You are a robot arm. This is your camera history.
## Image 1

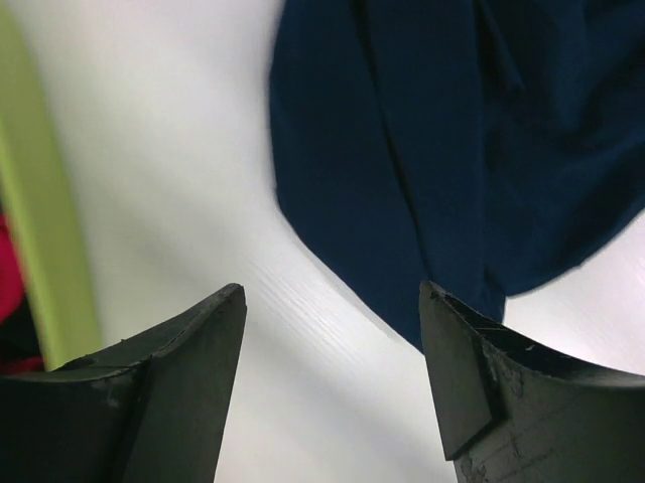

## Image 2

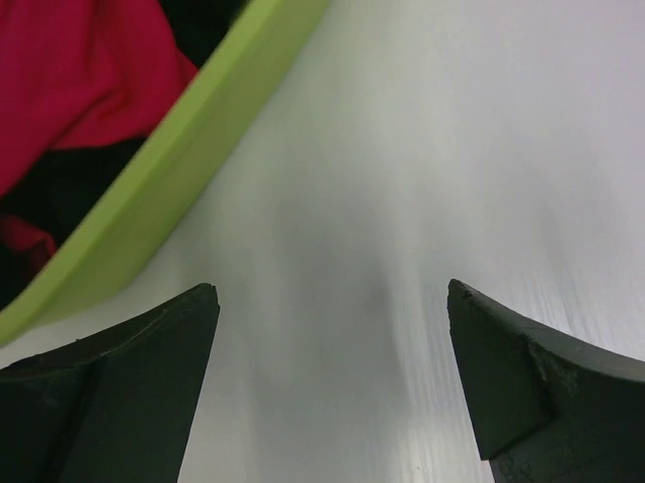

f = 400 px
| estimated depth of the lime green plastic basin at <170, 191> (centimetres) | 16.8 |
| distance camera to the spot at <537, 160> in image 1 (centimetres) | 27.3 |
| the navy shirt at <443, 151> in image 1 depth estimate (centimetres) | 26.2 |
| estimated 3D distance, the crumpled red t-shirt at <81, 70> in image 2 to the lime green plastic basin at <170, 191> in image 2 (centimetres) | 6.7 |
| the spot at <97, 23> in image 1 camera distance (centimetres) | 25.7 |
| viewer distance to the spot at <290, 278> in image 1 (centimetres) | 30.0 |
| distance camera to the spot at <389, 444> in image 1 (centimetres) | 33.8 |
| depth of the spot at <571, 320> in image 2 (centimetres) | 18.4 |
